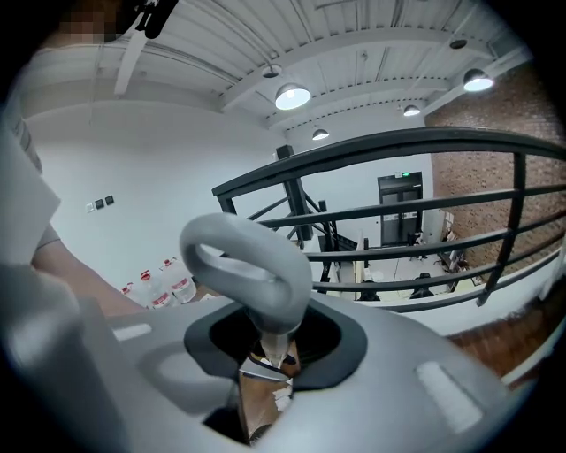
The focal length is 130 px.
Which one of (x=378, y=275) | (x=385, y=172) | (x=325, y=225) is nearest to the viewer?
(x=325, y=225)

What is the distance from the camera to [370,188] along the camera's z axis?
4.669m

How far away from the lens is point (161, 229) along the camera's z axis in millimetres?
1321

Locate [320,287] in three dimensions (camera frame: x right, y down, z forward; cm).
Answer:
(20.0, 31.5, 61.1)

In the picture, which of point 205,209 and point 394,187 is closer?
point 205,209

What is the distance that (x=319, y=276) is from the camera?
180.9 cm

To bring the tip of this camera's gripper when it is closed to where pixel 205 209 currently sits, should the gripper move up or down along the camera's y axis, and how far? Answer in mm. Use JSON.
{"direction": "up", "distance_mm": 273}

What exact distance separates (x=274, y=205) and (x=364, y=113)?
564.9 cm

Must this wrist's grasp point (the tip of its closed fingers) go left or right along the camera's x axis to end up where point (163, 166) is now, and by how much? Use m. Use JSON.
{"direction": "left", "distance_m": 1.506}

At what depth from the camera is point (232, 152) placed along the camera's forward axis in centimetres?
239.5

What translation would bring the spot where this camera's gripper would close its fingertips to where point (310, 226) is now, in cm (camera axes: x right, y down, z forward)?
(41.6, -1.9, 164.8)

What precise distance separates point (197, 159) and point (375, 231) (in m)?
6.539

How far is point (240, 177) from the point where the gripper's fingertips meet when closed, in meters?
0.537

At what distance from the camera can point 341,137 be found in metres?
4.330

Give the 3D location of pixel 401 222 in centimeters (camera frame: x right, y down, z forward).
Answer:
(533.1, -4.4, 466.5)

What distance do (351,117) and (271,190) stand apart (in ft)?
13.996

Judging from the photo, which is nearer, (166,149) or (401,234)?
(166,149)

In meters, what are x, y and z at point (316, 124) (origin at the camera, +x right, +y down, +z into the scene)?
(1.421, -3.918, 4.477)

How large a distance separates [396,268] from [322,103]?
18.095ft

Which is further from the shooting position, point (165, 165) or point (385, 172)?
point (385, 172)

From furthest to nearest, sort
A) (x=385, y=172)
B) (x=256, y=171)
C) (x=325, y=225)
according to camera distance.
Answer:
(x=385, y=172) > (x=325, y=225) > (x=256, y=171)

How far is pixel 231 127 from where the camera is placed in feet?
7.734

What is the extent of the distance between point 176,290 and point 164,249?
20.84 inches

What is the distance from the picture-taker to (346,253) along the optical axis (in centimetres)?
50.3

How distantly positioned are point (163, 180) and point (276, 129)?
164.42 inches

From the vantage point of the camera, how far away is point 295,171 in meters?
0.450

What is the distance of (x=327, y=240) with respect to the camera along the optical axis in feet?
10.679
